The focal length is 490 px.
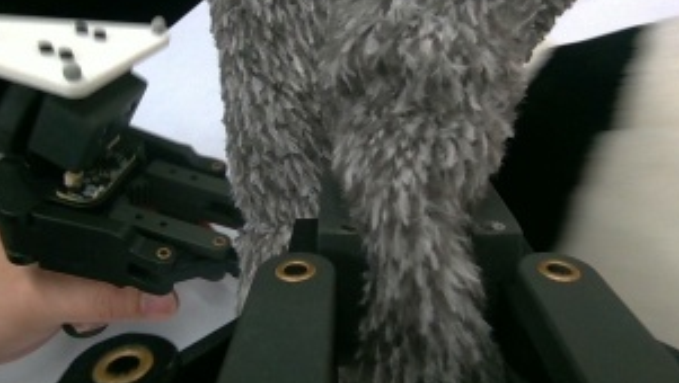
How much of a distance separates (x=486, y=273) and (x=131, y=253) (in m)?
0.155

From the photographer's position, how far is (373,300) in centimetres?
7.8

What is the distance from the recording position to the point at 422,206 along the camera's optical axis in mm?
76

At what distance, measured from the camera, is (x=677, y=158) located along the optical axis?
0.237 metres

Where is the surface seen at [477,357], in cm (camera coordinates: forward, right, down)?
(7.3, 2.0, 2.4)

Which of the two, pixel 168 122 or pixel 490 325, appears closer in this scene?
pixel 490 325

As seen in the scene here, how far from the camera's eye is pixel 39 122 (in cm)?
18.1

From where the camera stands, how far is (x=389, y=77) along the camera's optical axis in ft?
0.263

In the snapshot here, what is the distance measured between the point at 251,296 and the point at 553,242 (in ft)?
0.667

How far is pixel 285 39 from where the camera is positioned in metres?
0.099

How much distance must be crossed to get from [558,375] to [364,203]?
3.7 cm

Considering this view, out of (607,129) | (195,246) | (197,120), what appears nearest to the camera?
(195,246)

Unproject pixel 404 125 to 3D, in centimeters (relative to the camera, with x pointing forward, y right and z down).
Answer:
(8.0, 1.1, -1.1)

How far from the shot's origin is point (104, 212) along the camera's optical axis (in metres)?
0.201

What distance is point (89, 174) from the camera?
8.04 inches

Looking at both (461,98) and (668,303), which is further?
(668,303)

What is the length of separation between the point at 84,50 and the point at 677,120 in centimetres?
28.0

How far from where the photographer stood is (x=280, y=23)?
98mm

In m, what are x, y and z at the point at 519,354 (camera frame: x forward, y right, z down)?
(0.071, 0.026, 0.024)

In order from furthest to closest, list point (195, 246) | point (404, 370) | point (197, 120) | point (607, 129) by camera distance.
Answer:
point (197, 120) > point (607, 129) > point (195, 246) > point (404, 370)

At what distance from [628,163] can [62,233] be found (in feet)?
0.857

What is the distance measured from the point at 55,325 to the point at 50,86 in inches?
4.57

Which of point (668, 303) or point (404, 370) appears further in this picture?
point (668, 303)
